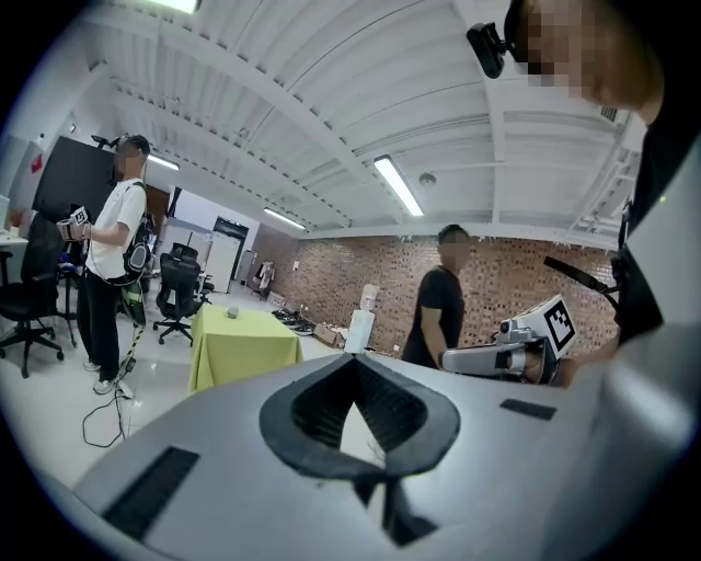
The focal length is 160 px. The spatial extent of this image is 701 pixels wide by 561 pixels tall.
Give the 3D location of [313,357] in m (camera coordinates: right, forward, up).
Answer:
(-0.582, 2.377, -1.268)

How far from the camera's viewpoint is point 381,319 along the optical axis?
9.760 feet

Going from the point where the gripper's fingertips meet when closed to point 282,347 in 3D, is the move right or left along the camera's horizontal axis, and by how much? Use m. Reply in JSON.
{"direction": "left", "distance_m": 0.469}

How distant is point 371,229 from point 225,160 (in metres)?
3.379

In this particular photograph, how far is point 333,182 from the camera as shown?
8.779ft

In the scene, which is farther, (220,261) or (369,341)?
(220,261)

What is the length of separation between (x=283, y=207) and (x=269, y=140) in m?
2.491

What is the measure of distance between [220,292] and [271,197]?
3.338m

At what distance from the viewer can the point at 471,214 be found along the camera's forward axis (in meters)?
2.361

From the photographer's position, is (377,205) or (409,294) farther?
(377,205)

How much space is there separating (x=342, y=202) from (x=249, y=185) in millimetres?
2307

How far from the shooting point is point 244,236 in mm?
7177

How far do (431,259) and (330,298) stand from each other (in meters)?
2.398

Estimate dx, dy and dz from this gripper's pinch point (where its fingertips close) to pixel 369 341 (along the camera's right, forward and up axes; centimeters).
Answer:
(34.2, 290.7, -119.1)

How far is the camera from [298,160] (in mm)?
2231

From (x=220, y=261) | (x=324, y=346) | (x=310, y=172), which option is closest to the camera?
(x=310, y=172)

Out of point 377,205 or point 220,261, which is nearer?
point 377,205

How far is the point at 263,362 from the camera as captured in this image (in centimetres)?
91.4

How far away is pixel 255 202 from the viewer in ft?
12.329

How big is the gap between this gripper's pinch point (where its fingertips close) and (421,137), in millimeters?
2161

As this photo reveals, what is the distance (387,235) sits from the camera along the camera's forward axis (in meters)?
3.292

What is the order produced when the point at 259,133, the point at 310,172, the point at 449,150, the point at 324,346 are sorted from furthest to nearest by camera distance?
the point at 324,346 → the point at 310,172 → the point at 259,133 → the point at 449,150

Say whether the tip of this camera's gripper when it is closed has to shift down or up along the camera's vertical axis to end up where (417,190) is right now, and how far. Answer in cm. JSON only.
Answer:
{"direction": "up", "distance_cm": 139.1}

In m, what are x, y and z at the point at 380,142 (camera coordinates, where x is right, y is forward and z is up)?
(0.348, 1.639, 1.589)

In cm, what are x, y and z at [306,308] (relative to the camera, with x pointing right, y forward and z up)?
(-123.1, 436.6, -88.0)

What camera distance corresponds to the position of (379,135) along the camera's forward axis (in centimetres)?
153.1

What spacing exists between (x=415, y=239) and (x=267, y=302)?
193.35 inches
